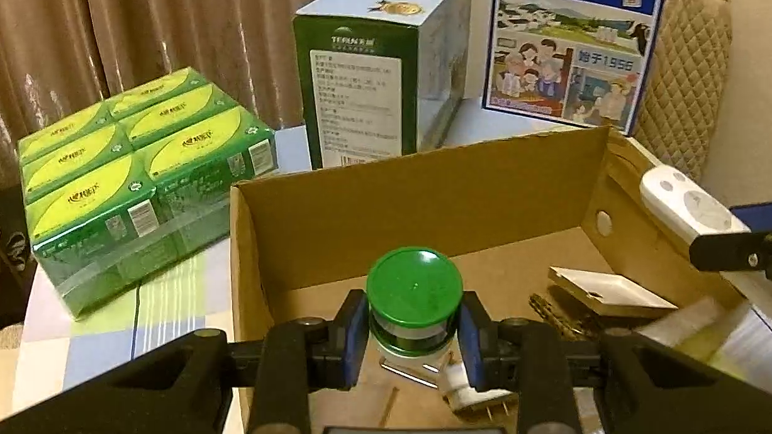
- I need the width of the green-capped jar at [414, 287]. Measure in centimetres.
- 2.7 cm
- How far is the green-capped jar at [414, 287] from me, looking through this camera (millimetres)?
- 139 mm
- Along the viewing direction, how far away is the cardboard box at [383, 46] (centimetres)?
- 41.0 cm
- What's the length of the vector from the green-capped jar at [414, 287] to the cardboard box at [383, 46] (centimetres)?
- 31.4 cm
